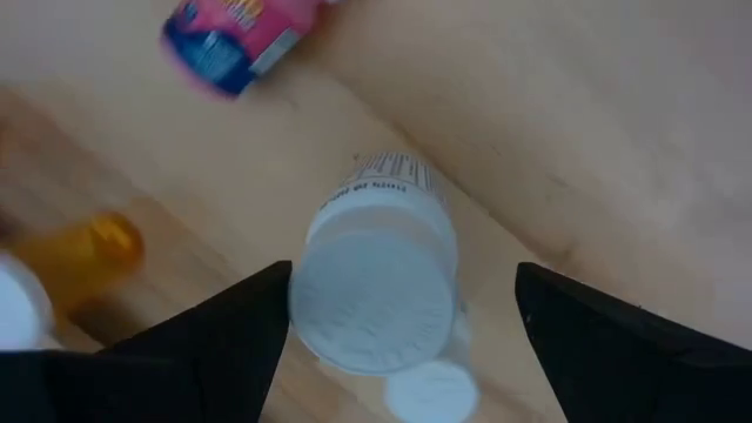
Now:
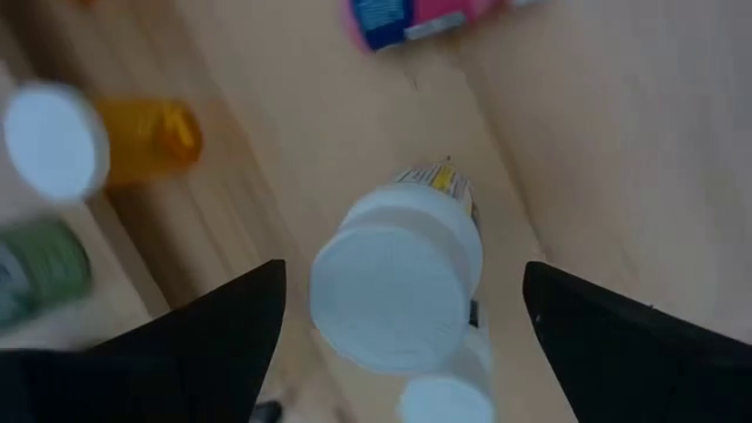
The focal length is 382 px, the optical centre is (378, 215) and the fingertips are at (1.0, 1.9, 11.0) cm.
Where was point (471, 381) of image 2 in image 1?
[455, 361]
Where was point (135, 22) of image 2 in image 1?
[35, 158]
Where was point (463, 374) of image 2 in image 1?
[448, 356]
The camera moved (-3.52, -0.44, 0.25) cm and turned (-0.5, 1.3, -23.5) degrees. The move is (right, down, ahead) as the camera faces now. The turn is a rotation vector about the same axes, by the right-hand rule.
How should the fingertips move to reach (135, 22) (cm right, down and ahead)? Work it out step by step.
Same point in image 1: (35, 158)
Lens distortion: small
Without the rotation = (35, 158) rotated by (0.5, -1.3, 23.5) degrees = (72, 17)
Shift in x = 72 - 135 = -63 px
Pixels from centre = 72 - 378 = -306 px
Depth = (focal length · move right - pixels from centre · move ahead) / shift = (382 · (-3.52) - (-306) · 0.25) / (-63) = (-1344.64 - (-76.5)) / (-63) = -1268.14 / (-63) = 20.1 cm
Right of the camera ≈ -13.0 cm
Down from the camera ≈ -10.3 cm
From the fingertips = (right, down, depth) - fingertips = (-13.0, -10.3, 20.1) - (1.0, 1.9, 11.0) = (-14.0, -12.2, 9.1) cm
Would the fingertips close on that exact spot? no
